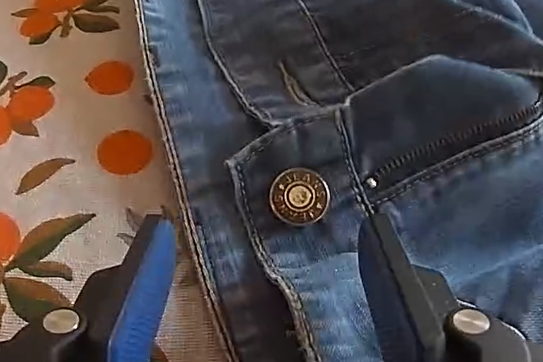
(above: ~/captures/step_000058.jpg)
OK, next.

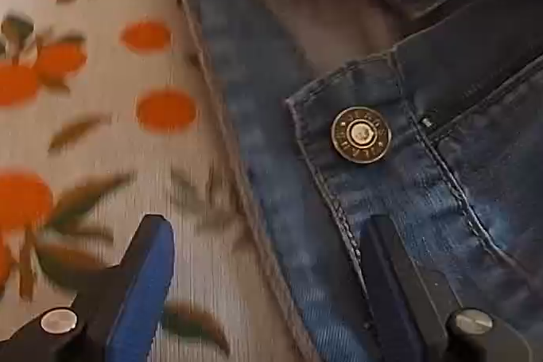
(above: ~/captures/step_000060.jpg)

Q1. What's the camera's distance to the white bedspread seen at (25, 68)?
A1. 17 centimetres

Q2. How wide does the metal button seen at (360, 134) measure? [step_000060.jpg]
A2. 2 centimetres

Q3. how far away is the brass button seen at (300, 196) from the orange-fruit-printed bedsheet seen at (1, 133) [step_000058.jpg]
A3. 11 centimetres

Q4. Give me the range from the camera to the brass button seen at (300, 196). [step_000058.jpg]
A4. 15 centimetres

